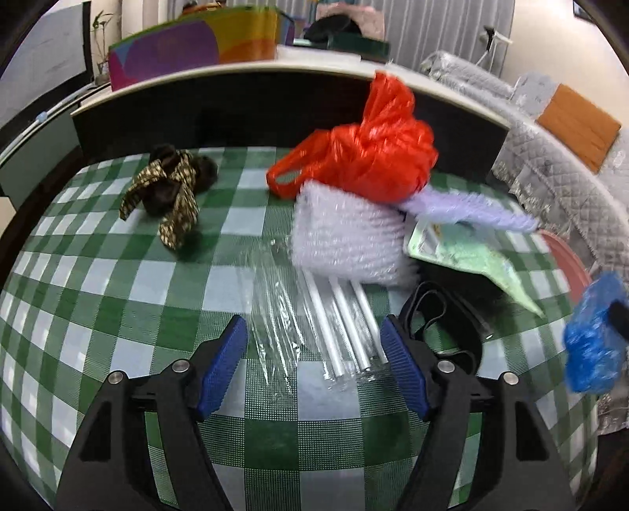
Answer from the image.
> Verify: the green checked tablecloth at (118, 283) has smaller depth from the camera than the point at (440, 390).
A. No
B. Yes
A.
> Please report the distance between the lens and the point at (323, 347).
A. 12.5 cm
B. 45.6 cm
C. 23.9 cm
A.
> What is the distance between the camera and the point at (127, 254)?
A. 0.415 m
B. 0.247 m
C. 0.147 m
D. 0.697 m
C.
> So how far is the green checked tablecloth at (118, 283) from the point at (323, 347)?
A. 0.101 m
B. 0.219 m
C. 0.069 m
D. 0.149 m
D.
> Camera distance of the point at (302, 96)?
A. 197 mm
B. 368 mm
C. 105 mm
A.
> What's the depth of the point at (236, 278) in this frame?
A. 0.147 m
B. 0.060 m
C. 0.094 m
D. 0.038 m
A.
